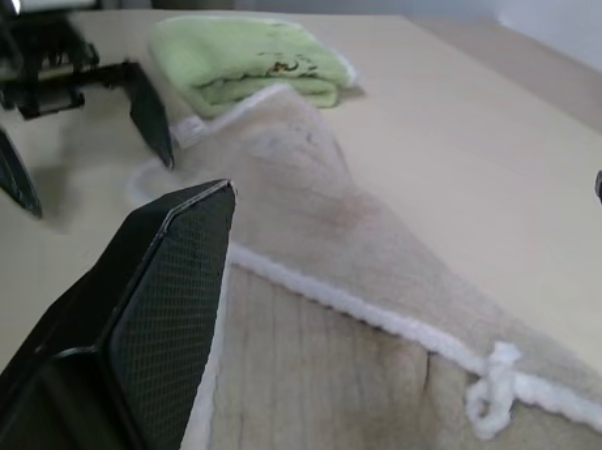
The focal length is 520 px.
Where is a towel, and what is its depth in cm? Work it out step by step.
Location: (217, 59)
Endpoints: (161, 67), (353, 67)
Size in pixels = 353 - 161 = 192 px
Real size ≈ 16.4 cm
Depth = focal length * real size / size in pixels = 520 * 16.4 / 192 = 44.4 cm
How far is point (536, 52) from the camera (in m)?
0.750
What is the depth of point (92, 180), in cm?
30.7
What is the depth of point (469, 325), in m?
0.251
